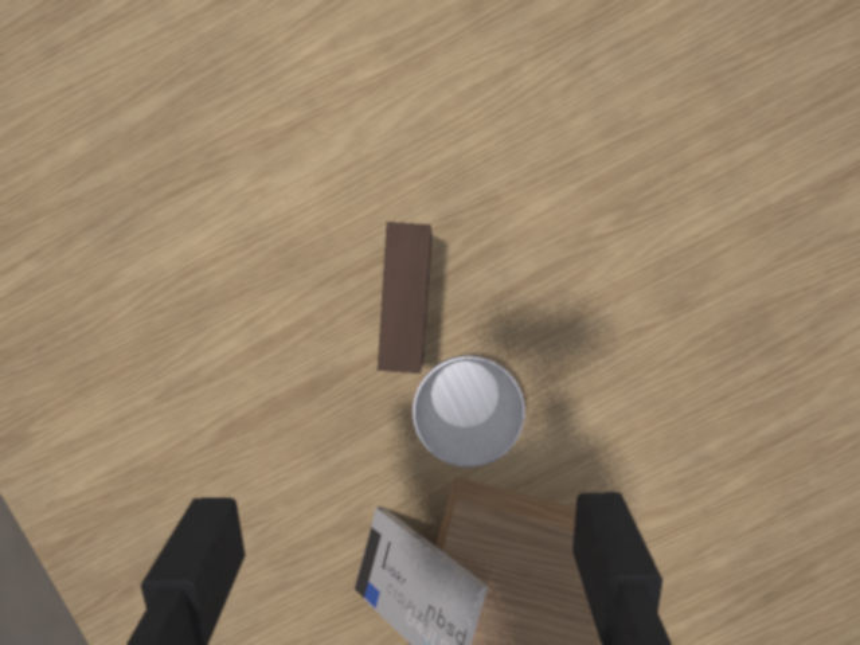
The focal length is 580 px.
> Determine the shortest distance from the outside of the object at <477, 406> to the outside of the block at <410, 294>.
0.5 cm
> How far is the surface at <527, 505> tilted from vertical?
0°
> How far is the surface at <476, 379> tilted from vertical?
90°
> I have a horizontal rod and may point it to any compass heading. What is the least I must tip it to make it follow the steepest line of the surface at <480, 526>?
0°
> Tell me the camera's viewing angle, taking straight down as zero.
5°
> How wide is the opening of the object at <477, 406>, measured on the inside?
6.2 cm
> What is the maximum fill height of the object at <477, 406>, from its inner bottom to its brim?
5.1 cm
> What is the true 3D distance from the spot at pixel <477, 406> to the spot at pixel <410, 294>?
11.0 cm
